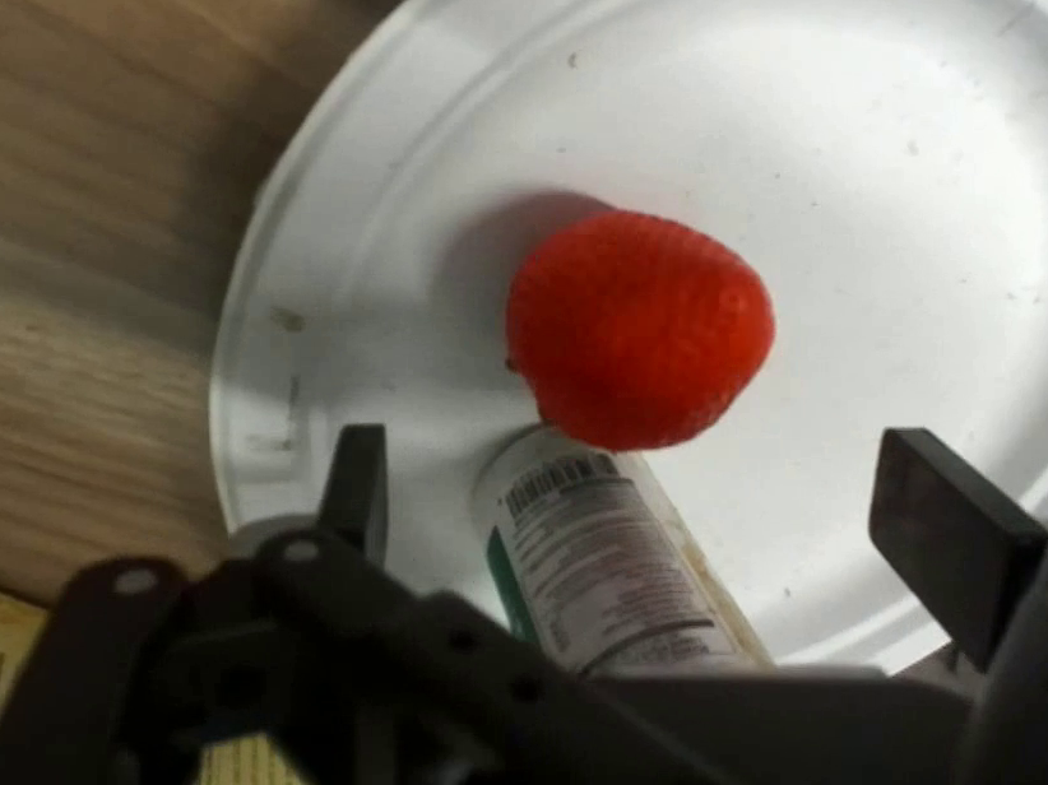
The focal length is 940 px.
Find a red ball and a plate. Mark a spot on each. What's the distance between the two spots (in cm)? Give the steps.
Red ball: at (639, 331), depth ≈ 15.1 cm
Plate: at (913, 124), depth ≈ 18.5 cm
Difference in the image plane ≈ 7.3 cm
Depth difference = 18.5 - 15.1 = 3.4 cm
Straight-line distance = √(difference in the image plane² + depth difference²) = √(7.3² + 3.4²) = 8.1 cm
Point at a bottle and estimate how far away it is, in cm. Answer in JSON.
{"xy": [613, 570], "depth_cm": 16.7}
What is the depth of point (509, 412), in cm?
20.3
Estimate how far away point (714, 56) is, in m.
0.17
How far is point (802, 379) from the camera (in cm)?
21.5
